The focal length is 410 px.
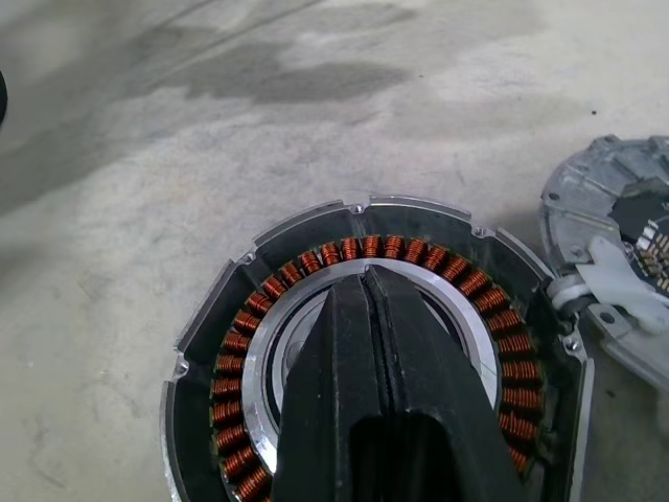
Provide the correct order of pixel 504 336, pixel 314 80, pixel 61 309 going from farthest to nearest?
pixel 314 80, pixel 61 309, pixel 504 336

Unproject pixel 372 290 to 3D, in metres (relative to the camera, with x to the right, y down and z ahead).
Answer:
(0.009, 0.008, 0.084)

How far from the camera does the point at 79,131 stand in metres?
0.228

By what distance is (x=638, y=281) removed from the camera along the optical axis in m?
0.095

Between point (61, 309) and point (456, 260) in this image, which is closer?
point (456, 260)

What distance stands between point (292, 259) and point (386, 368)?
0.066 metres

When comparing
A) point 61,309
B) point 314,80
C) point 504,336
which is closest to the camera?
point 504,336

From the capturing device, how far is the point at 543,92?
0.167 meters

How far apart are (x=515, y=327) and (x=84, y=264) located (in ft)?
0.526

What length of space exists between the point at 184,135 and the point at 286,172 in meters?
0.066

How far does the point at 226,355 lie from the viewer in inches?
4.25

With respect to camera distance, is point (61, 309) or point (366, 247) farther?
point (61, 309)

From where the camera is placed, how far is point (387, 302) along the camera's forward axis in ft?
0.251

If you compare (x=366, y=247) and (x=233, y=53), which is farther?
(x=233, y=53)

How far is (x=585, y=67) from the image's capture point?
0.169 m

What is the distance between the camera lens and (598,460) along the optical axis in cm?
9.5

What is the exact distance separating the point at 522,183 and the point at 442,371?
0.107 m

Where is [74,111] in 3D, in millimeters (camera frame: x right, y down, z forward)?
(-152, -83, 243)

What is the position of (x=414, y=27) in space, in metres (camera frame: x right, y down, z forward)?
(0.044, -0.114, 0.208)

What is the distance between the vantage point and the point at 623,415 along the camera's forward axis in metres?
0.099

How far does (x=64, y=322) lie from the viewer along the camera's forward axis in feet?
0.495

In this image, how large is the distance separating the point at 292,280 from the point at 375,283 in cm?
3.7

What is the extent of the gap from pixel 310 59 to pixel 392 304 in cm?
17.9
